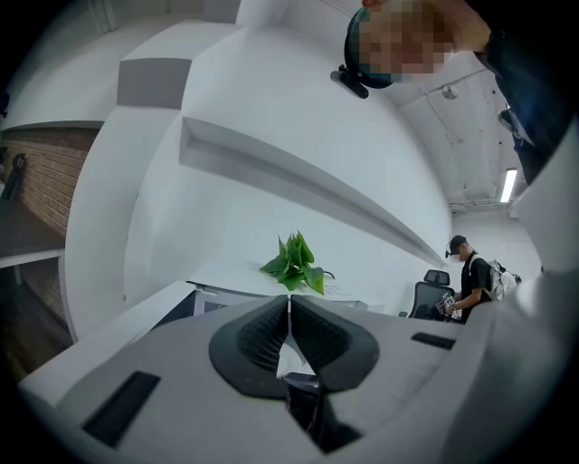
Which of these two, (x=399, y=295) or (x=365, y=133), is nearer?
(x=365, y=133)

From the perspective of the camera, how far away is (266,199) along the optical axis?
25.84 inches

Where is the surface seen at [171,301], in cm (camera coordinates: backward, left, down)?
(-10.9, 12.6, 7.5)

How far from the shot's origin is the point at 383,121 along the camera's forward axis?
0.799m

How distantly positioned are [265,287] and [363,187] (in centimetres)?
73.6

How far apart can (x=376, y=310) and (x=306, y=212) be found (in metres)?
0.570

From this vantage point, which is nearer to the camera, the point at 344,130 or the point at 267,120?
the point at 267,120

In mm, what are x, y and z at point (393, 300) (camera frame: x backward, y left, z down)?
(-1167, -1130, 749)

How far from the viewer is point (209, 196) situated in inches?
21.90

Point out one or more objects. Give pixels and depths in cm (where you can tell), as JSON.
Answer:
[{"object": "potted plant", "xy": [293, 265], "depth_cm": 30.8}, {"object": "person", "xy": [469, 279]}]

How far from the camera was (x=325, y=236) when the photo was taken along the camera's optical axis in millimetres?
793

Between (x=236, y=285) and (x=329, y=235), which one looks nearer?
(x=236, y=285)

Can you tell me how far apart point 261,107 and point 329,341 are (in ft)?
2.460

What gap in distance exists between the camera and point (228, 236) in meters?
0.592

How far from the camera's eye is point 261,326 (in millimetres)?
73

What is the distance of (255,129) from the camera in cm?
47.3

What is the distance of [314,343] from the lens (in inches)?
2.99

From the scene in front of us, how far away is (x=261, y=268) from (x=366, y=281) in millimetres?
963
